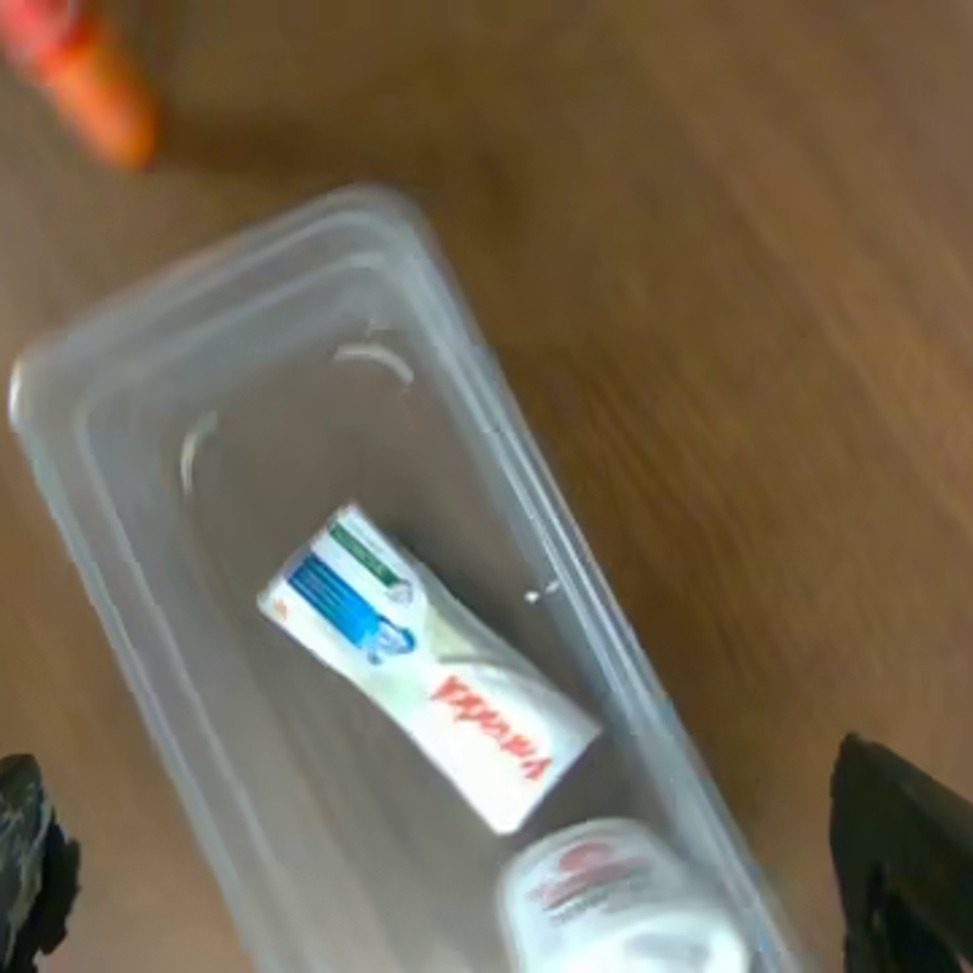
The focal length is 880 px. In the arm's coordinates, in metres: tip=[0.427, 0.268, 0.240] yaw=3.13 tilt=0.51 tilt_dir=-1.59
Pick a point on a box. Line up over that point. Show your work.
Box: at (428, 663)
Spot straight below the gripper: (405, 633)
Error right in the image ≈ 0.008 m
Error up in the image ≈ -0.010 m
Image right, in the arm's axes = (cos(yaw), sin(yaw)) = (cos(3.13), sin(3.13)) = (-1.000, 0.012)
Image up, in the arm's axes = (-sin(yaw), cos(yaw)) = (-0.012, -1.000)
Move = error right × image right + error up × image up = 0.008 × (-1.000, 0.012) + (-0.010) × (-0.012, -1.000) = (-0.008, 0.010) m
New position = tip + move = (0.427, 0.268) + (-0.008, 0.010) = (0.419, 0.278) m
Distance to move = √((-0.008)² + 0.010²) = 0.013 m
Already lined up (within 0.02 m)? 0.013 < 0.02, so yes
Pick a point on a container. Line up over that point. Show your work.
Container: at (63, 406)
Spot straight below the gripper: (405, 633)
Error right in the image ≈ -0.137 m
Error up in the image ≈ 0.085 m
Image right, in the arm's axes = (cos(yaw), sin(yaw)) = (cos(3.13), sin(3.13)) = (-1.000, 0.012)
Image up, in the arm's axes = (-sin(yaw), cos(yaw)) = (-0.012, -1.000)
Move = error right × image right + error up × image up = -0.137 × (-1.000, 0.012) + 0.085 × (-0.012, -1.000) = (0.136, -0.087) m
New position = tip + move = (0.427, 0.268) + (0.136, -0.087) = (0.563, 0.181) m
Distance to move = √(0.136² + (-0.087)²) = 0.161 m
Already lined up (within 0.02 m)? 0.161 ≥ 0.02, so no
